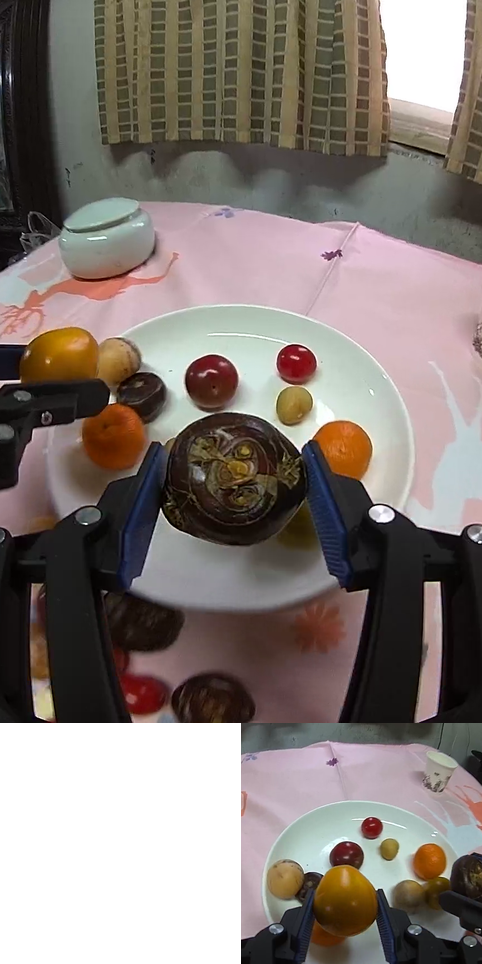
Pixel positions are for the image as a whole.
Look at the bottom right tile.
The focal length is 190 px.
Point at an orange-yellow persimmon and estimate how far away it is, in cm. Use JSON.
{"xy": [344, 899], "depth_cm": 9.4}
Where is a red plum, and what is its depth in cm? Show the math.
Position in the image: (346, 854)
Endpoints: (329, 852), (363, 855)
Apparent size = √((363 - 329)² + (855 - 852)²) = 34 px
Physical size ≈ 4.0 cm
Depth = focal length × physical size / apparent size = 190 × 4.0 / 34 = 22.4 cm
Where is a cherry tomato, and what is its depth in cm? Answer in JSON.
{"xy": [371, 827], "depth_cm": 26.5}
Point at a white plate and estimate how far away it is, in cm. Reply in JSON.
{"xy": [295, 831], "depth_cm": 24.8}
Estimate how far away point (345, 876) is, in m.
0.102
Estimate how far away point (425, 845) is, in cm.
22.8
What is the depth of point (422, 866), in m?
0.222
